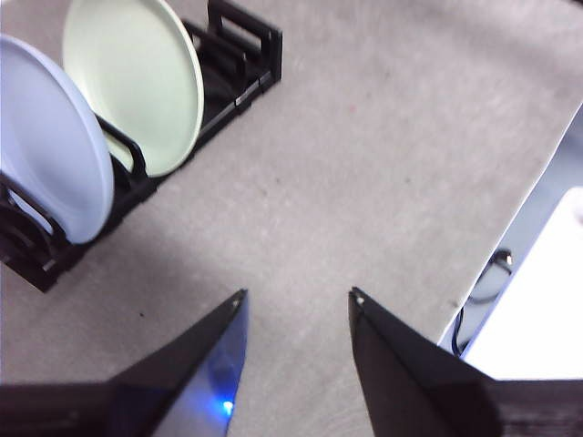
[request] Camera distance of the rack at pixel (25, 252) (centimetres)? Answer in a sentence.
[reply] From the viewpoint of this photo, the rack at pixel (25, 252) is 41.2 cm away.
[request] tcp to the plate at pixel (130, 59) along the approach axis, how far
Give it in centimetres. Answer in a sentence.
[reply] The fingertips would draw even with the plate at pixel (130, 59) after a forward move of 36.7 cm.
[request] Determine the vertical component, in the gripper camera image, of the plate at pixel (130, 59)'s offset from the gripper's pointing line. Give it in centimetres. Answer in a sentence.
[reply] For the arm to point straight at the plate at pixel (130, 59), its up/down shift in the gripper's own frame is 7.6 cm up.
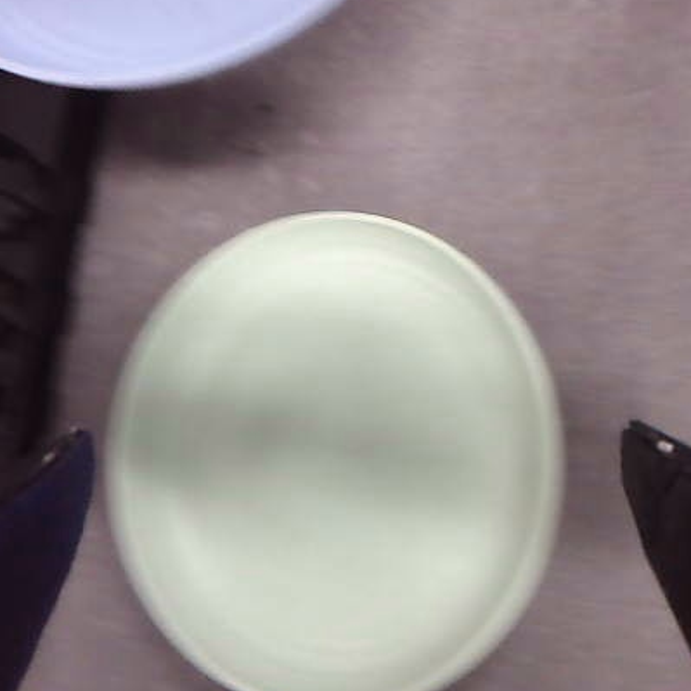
[request] Camera distance of the plate at pixel (336, 444) (centimetres)? Answer in a sentence.
[reply] From the viewpoint of this photo, the plate at pixel (336, 444) is 34.7 cm away.
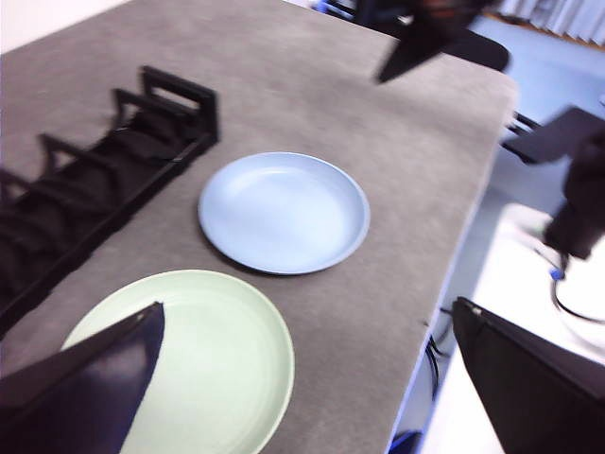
[request] Camera distance of the plate at pixel (285, 213) (centimetres)? Answer in a sentence.
[reply] From the viewpoint of this photo, the plate at pixel (285, 213) is 53.5 cm away.
